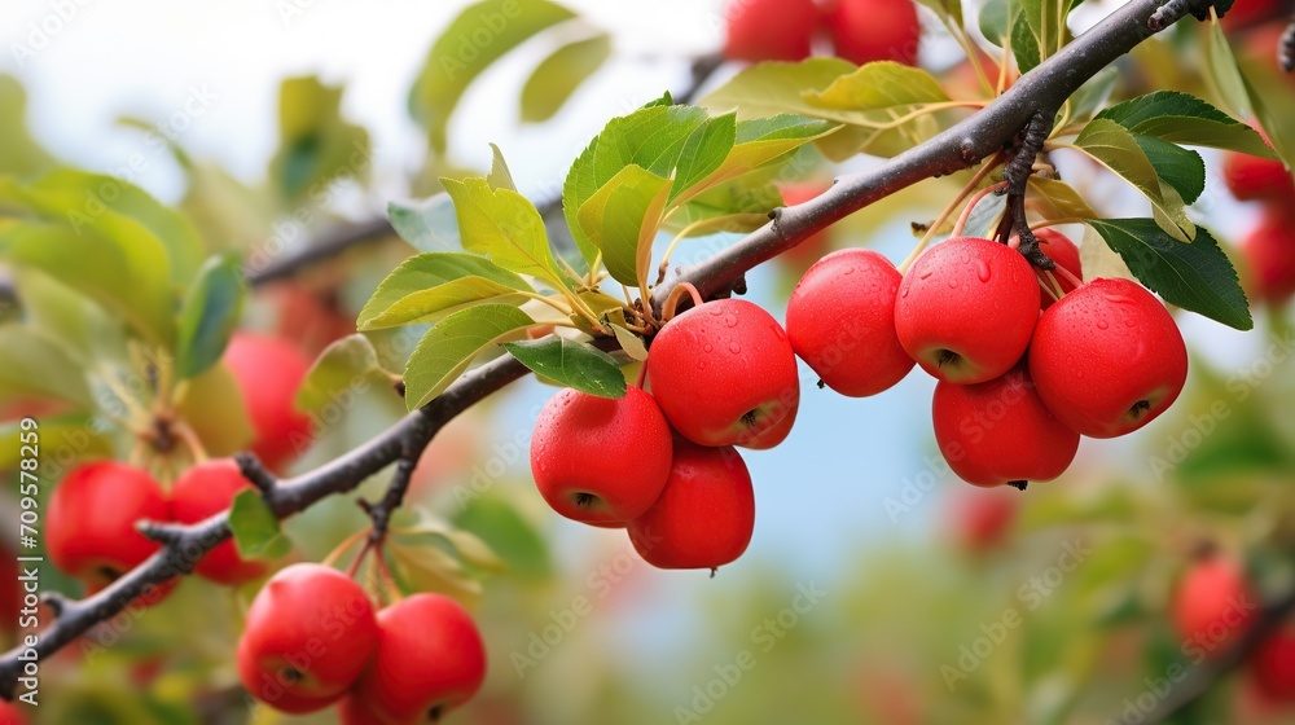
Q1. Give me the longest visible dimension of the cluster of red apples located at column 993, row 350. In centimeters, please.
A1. 8.0 cm

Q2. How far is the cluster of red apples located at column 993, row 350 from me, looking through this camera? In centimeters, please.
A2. 30.5 cm

